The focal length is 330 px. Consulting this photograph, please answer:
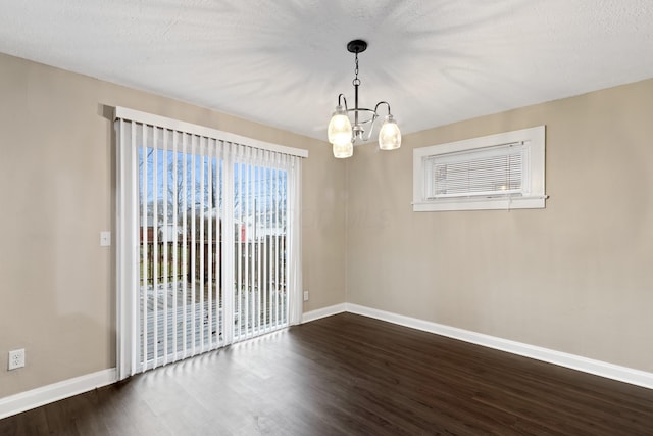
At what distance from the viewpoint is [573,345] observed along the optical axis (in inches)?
119

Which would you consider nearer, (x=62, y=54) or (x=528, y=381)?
(x=62, y=54)

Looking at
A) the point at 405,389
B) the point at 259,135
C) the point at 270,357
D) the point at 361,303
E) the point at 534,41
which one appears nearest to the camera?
the point at 534,41

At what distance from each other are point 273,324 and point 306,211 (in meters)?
1.49

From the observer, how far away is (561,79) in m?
2.69

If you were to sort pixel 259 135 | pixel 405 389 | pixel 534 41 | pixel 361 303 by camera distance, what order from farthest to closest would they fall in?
pixel 361 303, pixel 259 135, pixel 405 389, pixel 534 41

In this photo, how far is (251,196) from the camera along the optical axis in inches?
149

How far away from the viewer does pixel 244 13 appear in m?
1.86

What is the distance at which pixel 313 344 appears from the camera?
355cm

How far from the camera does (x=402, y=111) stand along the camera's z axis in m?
3.46

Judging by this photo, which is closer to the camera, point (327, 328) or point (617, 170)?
point (617, 170)

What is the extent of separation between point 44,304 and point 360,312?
3.57m

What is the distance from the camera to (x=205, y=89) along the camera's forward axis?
2.93 meters

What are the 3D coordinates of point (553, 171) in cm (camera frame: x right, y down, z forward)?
(219, -45, 315)

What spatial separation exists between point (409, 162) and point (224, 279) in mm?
2673

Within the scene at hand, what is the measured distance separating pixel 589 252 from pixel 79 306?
4367 millimetres

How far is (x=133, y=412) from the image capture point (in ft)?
7.47

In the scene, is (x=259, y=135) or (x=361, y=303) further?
(x=361, y=303)

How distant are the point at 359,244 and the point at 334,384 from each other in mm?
2398

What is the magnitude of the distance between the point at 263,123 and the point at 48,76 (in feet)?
6.41

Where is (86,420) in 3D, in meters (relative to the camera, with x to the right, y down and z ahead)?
(-1.62, 1.36, 2.20)

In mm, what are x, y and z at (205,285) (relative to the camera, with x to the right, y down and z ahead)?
(-1229, 684, 3322)

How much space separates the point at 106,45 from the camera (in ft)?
7.25
